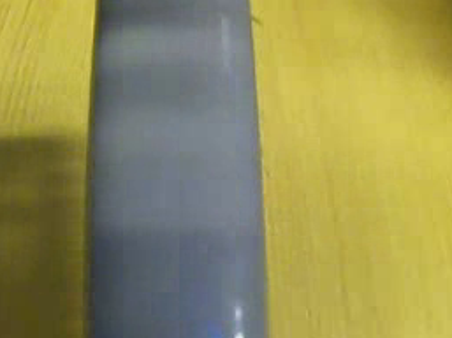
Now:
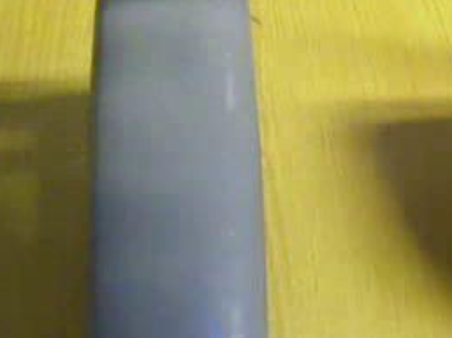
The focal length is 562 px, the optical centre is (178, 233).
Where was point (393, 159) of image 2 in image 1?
hidden
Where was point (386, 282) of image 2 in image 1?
hidden
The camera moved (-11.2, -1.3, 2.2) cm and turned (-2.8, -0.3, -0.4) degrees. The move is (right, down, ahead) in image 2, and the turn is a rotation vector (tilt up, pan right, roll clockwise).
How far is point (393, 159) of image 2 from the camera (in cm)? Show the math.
In image 1: hidden, so can't triangulate
Depth by eye: about 25.0 cm
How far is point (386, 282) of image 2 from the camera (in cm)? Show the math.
In image 1: hidden, so can't triangulate
Depth by eye: about 22.2 cm
